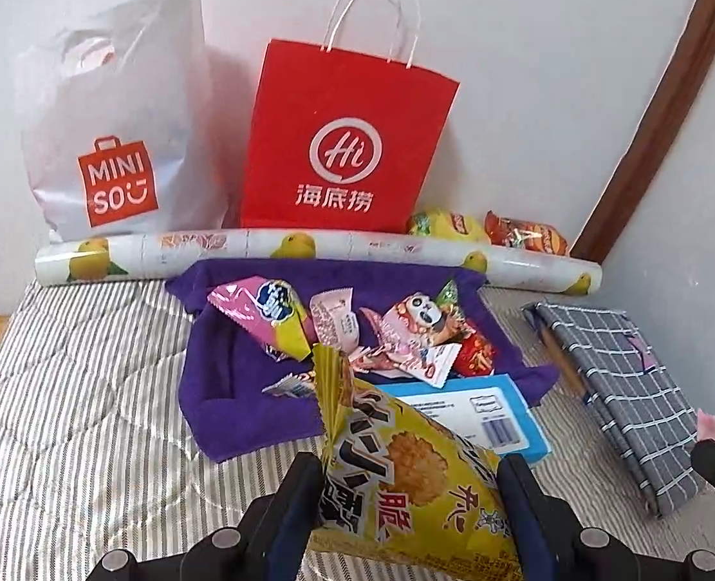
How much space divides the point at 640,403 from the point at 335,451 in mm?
496

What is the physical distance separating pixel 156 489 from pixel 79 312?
23.9cm

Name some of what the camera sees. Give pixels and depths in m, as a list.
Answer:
- fruit-print roll (320, 252): 0.468 m
- white Miniso bag (114, 126): 0.331 m
- red paper bag (345, 139): 0.445 m
- striped bed (82, 429): 0.266 m
- yellow snack bag (416, 474): 0.095 m
- purple towel (236, 403): 0.283 m

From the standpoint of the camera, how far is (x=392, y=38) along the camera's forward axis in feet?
1.547

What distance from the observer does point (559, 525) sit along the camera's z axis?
2.55 inches

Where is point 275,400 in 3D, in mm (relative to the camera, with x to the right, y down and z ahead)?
(-65, 83, 293)

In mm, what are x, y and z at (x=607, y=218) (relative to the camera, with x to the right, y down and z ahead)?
(518, -175, 712)

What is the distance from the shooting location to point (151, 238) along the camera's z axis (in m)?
0.405

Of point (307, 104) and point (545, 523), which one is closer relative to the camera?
point (545, 523)

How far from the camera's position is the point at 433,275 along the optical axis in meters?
0.512

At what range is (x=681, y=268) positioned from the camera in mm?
562

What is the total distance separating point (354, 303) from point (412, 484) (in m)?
0.378

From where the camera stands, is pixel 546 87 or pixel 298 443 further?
pixel 546 87

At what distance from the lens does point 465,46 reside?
0.492 meters

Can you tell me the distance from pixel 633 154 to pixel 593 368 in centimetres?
51.8

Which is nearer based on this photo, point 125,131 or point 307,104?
point 125,131

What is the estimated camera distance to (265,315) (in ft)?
1.143

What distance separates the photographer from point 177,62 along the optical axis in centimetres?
31.9
